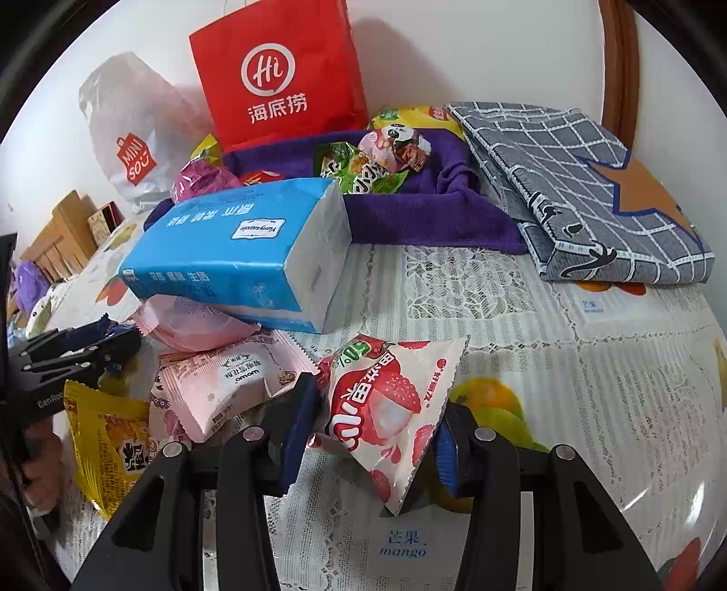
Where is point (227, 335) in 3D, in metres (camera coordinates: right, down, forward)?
(-0.072, 0.013, 0.129)

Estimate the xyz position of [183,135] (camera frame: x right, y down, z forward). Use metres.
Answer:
(-0.298, -0.280, 0.311)

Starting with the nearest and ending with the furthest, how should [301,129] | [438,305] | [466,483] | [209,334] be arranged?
[466,483]
[209,334]
[438,305]
[301,129]

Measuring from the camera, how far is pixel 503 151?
0.615 feet

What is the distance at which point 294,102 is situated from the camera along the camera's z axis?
0.294 m

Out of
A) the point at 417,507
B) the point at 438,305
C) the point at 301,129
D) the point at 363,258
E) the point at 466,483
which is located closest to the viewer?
the point at 466,483

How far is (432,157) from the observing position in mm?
256

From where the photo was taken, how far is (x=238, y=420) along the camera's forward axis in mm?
123

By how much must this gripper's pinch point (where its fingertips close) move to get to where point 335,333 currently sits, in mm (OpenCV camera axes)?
(-20, -24, 23)

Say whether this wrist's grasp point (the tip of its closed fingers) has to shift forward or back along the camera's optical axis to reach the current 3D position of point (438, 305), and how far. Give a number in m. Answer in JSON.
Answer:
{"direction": "forward", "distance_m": 0.027}

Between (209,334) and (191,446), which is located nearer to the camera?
(191,446)

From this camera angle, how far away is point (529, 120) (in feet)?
0.921

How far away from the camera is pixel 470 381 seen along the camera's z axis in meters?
0.124

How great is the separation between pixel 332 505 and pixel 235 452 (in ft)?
0.167

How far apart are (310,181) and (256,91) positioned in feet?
0.945

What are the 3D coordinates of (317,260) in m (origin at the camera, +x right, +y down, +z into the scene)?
(-0.027, -0.025, 0.142)

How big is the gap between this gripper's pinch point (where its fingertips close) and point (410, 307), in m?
0.052

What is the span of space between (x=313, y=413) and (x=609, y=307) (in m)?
0.189

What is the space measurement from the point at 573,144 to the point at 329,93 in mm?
330

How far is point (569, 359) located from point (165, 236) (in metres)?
0.254

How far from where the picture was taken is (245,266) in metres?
0.115

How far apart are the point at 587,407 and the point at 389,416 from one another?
10.3 cm

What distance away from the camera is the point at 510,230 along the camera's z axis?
7.02 inches

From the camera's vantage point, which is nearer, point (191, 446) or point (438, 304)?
point (191, 446)

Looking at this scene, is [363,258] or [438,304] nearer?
[438,304]

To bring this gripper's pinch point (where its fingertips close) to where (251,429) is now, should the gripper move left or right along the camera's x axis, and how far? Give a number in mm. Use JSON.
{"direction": "left", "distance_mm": 38}

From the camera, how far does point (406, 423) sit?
0.086m
